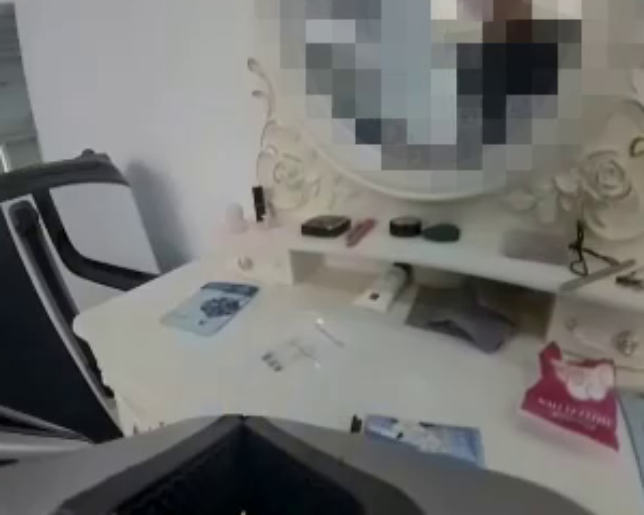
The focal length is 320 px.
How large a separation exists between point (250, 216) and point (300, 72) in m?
0.312

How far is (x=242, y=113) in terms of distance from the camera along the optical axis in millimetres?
634

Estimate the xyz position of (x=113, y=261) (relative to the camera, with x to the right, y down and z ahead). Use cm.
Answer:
(-53.3, 1.0, 72.4)

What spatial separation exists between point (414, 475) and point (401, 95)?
53.3 centimetres

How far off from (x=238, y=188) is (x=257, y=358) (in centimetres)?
44.8

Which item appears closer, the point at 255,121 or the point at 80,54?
the point at 255,121

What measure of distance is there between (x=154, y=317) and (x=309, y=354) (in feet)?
0.930

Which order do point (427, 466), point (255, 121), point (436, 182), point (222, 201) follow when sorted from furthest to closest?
point (222, 201) > point (255, 121) > point (436, 182) > point (427, 466)

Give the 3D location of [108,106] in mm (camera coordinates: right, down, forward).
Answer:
(-718, -544, 918)

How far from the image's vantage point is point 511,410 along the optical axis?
29.1 cm

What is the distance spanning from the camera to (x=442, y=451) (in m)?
0.253

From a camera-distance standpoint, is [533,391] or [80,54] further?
[80,54]

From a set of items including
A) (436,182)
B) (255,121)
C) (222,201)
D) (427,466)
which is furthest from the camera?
(222,201)

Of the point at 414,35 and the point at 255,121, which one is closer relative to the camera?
the point at 414,35

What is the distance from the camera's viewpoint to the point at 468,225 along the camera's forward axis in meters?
0.485

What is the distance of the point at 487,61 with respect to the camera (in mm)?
417

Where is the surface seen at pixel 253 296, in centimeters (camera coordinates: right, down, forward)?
(-11.5, 6.6, 54.0)

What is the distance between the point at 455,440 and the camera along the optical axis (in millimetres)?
265

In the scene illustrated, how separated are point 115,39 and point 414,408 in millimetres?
1201

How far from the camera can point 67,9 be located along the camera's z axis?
0.875m

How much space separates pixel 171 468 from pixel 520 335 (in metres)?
0.440

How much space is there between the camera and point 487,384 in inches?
12.90

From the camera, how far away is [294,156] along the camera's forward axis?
0.606 m
